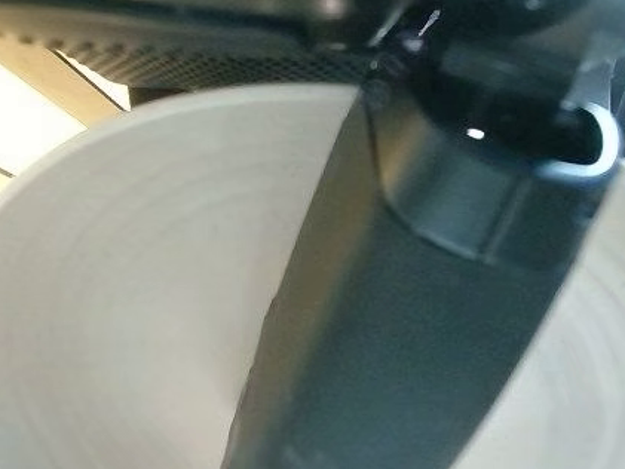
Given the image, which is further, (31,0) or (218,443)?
(218,443)

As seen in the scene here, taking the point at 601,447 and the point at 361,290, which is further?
the point at 601,447

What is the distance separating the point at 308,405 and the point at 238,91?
46mm

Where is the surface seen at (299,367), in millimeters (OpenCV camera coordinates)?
(-2, 19, 64)

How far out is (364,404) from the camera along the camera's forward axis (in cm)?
6.5

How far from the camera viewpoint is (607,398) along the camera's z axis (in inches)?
3.82

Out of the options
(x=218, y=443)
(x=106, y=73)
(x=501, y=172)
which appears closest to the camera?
(x=501, y=172)

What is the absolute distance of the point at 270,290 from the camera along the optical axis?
8.6 centimetres

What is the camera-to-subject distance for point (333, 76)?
0.213ft

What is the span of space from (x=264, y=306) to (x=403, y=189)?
0.144 ft

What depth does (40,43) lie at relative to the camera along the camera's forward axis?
0.234 ft

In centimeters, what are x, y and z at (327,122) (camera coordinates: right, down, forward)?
(0.2, -1.6, 6.4)

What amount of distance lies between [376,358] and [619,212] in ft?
0.147

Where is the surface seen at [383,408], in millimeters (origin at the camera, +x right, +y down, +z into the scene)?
(10, 25, 65)

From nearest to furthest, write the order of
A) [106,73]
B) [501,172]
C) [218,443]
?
[501,172] → [106,73] → [218,443]

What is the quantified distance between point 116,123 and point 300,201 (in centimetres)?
3.0

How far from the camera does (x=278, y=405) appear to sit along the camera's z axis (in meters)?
0.067

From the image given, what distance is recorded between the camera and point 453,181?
0.173 feet

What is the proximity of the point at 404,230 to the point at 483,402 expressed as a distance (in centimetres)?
3.0

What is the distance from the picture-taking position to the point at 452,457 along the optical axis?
2.76 inches

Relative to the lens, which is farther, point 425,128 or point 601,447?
point 601,447

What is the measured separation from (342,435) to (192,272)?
0.132 ft

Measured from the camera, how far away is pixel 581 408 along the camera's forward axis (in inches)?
3.89
